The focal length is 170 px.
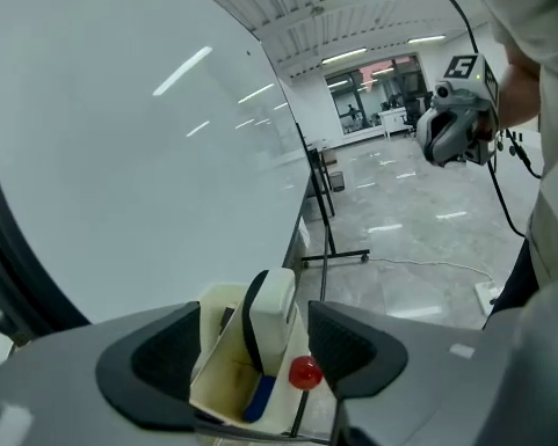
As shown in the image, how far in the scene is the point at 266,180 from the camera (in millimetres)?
437

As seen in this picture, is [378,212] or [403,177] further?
[403,177]

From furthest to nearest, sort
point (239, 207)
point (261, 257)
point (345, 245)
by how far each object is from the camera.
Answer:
point (345, 245)
point (261, 257)
point (239, 207)

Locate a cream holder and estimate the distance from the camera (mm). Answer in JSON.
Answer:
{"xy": [218, 372], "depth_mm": 115}

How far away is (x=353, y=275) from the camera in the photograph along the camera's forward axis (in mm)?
1340

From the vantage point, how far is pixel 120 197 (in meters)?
0.12

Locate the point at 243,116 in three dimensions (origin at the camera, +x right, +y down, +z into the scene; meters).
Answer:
(-0.081, -0.260, 0.378)

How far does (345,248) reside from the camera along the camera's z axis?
1.64m

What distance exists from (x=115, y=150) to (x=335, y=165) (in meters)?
4.48

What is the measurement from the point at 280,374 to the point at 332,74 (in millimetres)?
5977

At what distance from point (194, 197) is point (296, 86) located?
18.740 ft

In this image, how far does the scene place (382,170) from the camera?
9.686ft

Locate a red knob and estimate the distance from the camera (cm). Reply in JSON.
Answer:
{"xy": [304, 372], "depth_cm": 12.7}

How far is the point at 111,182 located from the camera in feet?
0.37

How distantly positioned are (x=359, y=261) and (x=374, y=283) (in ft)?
0.86

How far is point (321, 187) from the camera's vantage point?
212.9 centimetres

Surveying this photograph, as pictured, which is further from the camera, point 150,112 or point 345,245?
point 345,245

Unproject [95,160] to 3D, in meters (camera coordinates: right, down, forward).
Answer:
(-0.155, -0.055, 0.097)

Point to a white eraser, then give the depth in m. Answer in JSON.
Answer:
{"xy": [272, 309], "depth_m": 0.116}

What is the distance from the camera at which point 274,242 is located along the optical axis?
414 millimetres
